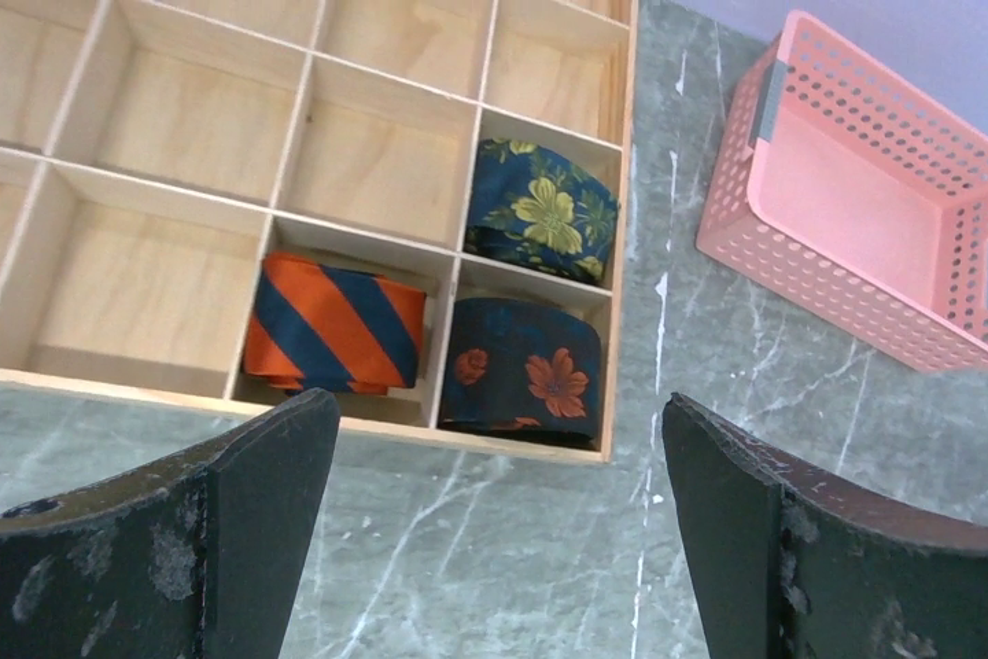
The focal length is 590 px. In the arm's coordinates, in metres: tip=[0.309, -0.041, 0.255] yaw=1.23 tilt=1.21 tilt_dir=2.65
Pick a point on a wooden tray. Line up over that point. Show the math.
Wooden tray: at (181, 136)
Spot straight below the gripper: (370, 465)
Error right in the image ≈ -0.133 m
Error up in the image ≈ 0.196 m
Image right, in the arm's axes = (cos(yaw), sin(yaw)) = (cos(1.23), sin(1.23)) = (0.334, 0.942)
Image up, in the arm's axes = (-sin(yaw), cos(yaw)) = (-0.942, 0.334)
Move = error right × image right + error up × image up = -0.133 × (0.334, 0.942) + 0.196 × (-0.942, 0.334) = (-0.229, -0.060) m
Goal = tip + move = (0.309, -0.041) + (-0.229, -0.060) = (0.080, -0.101) m
Length of the move = √((-0.229)² + (-0.060)²) = 0.237 m
Lined up before moving (within 0.02 m)? 0.237 ≥ 0.02, so no
